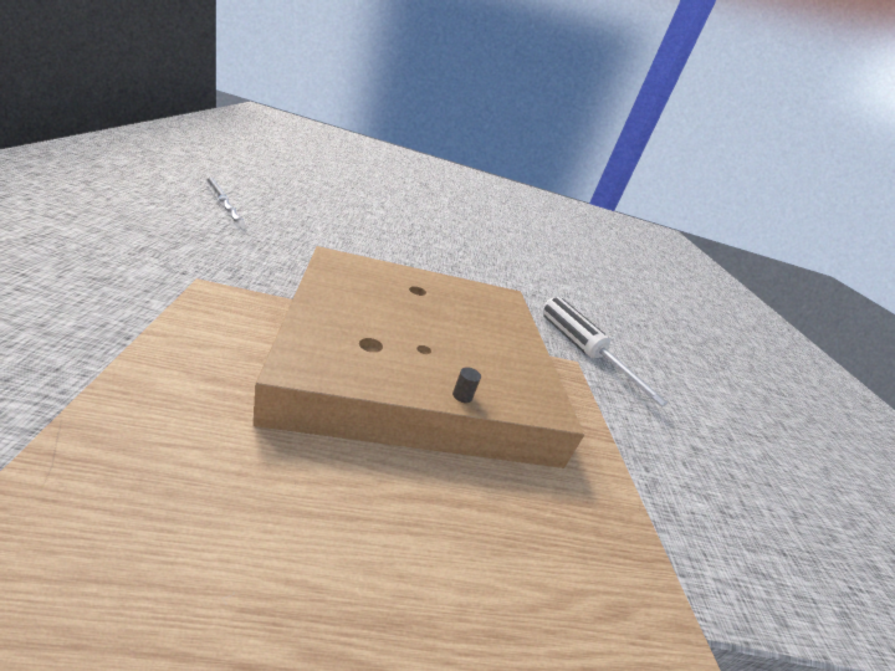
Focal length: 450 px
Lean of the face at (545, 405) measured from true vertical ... 90°
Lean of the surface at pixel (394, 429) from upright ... 0°
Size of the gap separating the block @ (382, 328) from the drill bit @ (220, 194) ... 4 inches
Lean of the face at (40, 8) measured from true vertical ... 0°
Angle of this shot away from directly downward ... 59°
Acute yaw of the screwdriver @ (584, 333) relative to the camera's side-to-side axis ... 62°
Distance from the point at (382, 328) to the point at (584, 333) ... 8 inches
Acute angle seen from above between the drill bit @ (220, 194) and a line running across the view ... 53°
